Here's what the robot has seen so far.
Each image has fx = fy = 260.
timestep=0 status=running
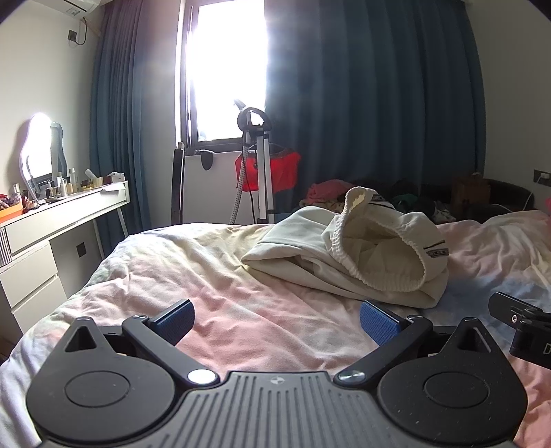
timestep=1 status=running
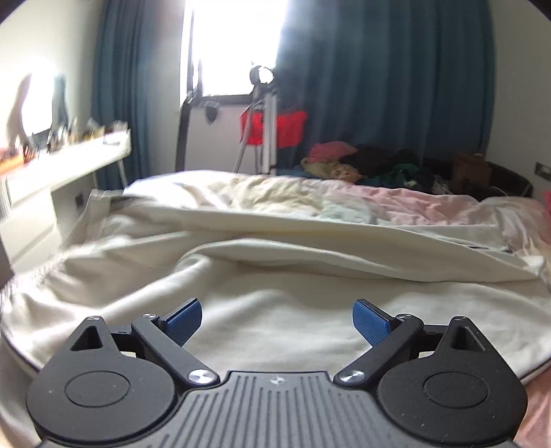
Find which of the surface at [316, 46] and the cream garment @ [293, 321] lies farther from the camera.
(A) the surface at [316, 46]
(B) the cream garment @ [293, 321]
A
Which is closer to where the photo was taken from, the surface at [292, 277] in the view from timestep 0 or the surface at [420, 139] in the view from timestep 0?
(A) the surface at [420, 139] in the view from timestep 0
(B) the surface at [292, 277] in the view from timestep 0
B
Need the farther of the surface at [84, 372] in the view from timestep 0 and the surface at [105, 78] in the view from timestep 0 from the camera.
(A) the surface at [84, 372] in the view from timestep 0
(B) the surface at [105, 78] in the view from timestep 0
B
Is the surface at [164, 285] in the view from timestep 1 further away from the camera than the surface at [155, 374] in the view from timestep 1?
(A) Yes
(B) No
A
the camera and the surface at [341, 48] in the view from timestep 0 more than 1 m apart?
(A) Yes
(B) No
A
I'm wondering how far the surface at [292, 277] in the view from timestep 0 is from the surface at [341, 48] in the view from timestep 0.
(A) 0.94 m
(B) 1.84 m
B
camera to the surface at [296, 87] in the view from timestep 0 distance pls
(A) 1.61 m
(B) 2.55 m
A
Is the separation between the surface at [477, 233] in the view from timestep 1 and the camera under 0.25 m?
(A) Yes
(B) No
B
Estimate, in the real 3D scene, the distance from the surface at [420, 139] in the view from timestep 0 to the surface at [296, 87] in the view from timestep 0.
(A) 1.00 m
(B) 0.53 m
A
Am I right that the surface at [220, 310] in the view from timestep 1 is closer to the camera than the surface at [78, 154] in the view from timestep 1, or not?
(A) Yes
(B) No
A
